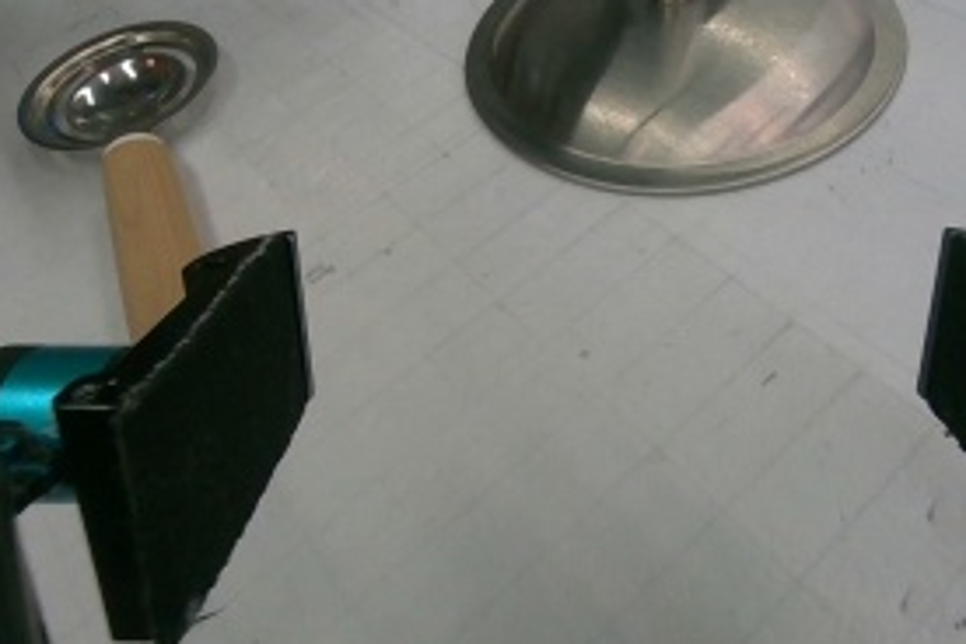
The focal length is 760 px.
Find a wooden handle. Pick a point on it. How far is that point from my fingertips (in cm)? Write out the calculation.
Where the fingertips would meet: at (594, 285), depth ≈ 11.2 cm
Wooden handle: at (155, 243), depth ≈ 21.4 cm
Ahead = object depth − fingertip depth = 21.4 − 11.2 = 10.2 cm
Right of the fingertips ≈ -11.6 cm
Down from the fingertips ≈ -0.6 cm
Total distance = √(ahead² + right² + down²) = √(10.2² + (-11.6)² + (-0.6)²) = 15.5 cm
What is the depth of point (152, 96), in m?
0.280
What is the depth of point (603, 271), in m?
0.206
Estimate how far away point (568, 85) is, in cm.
25.0
